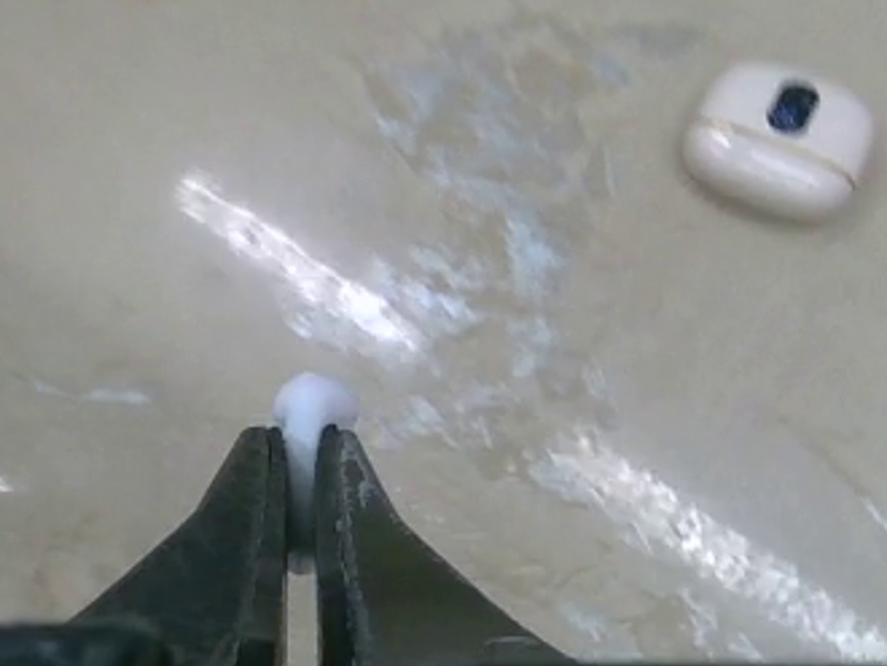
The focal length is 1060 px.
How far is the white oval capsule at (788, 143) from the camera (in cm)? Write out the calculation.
Physical size ≈ 5.2 cm
Opposite edges: (697, 110), (861, 170)
Apparent size = sqrt((861 - 697)^2 + (170 - 110)^2) = 175 px
Distance from the camera = focal length * physical size / apparent size = 1060 * 5.2 / 175 = 31.5 cm
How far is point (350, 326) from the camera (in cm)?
36.0
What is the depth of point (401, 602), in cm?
8.4
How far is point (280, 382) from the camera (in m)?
0.360
